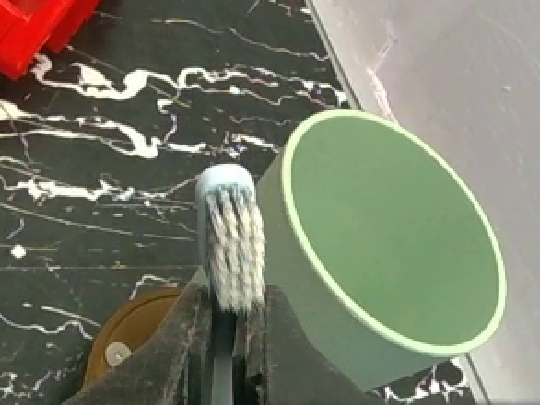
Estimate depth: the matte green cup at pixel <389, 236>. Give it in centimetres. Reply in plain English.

The z-distance from the camera to the matte green cup at pixel <389, 236> is 26.8 centimeters.

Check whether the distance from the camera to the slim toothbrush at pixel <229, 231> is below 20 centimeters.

yep

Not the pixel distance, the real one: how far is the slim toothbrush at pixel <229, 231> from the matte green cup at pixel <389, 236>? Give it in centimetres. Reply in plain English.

The distance of the slim toothbrush at pixel <229, 231> from the matte green cup at pixel <389, 236> is about 15.5 centimeters.

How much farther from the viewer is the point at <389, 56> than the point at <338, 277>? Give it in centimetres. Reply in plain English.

Depth-wise, the point at <389, 56> exceeds the point at <338, 277> by 26.4 centimeters.

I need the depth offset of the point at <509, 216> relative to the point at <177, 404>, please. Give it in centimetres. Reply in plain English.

How much farther the point at <509, 216> is than the point at <177, 404> from the camera: 37.2 centimeters.

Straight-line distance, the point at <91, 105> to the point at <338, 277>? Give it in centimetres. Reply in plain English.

As the crow flies, the point at <91, 105> to the point at <338, 277> is 18.5 centimeters.

